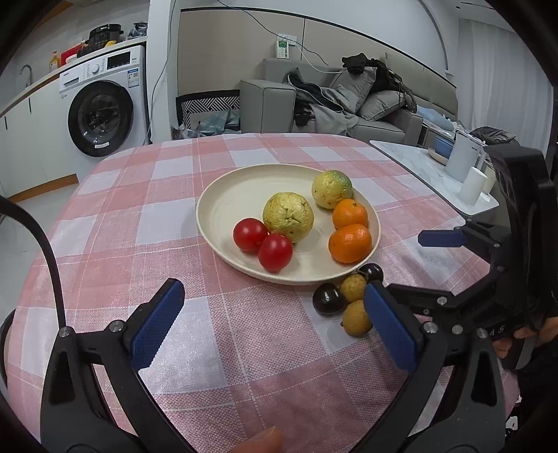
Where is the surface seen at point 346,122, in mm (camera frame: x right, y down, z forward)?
(454, -592, 1175)

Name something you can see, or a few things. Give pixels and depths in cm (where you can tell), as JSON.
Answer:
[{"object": "white side table", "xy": [419, 163], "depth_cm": 76.8}, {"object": "cream plate", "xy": [227, 195], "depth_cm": 26.1}, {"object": "grey sofa", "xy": [268, 108], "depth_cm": 101.7}, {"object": "washing machine", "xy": [105, 101]}]

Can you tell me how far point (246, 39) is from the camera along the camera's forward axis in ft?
4.172

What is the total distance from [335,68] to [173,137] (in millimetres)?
1475

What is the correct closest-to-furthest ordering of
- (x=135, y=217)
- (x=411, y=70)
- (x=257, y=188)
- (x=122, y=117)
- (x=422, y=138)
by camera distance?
(x=135, y=217) → (x=257, y=188) → (x=122, y=117) → (x=422, y=138) → (x=411, y=70)

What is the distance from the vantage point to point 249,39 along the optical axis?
1.273 meters

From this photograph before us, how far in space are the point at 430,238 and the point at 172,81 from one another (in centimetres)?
153.6

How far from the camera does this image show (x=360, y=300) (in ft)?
0.476

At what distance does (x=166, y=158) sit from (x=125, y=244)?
22.9 cm

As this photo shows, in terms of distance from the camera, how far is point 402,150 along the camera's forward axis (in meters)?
0.880

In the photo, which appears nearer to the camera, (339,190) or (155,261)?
(155,261)

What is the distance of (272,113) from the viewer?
3.413 ft

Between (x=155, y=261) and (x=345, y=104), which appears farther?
(x=345, y=104)

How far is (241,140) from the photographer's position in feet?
1.491

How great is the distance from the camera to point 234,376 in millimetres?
113

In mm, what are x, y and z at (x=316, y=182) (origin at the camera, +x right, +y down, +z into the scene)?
(52, -43, 248)

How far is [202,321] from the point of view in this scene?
14.4cm

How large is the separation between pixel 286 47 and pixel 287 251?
73.45 inches
